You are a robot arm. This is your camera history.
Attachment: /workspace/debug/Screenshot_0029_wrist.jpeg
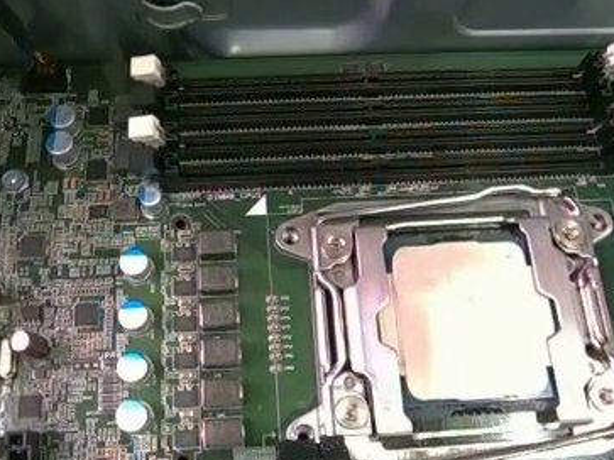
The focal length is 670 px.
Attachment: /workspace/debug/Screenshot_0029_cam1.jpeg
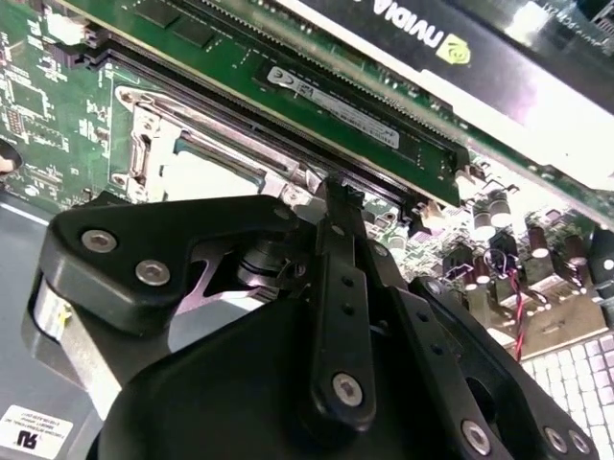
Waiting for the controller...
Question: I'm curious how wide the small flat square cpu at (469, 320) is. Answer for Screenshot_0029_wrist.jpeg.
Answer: 44mm

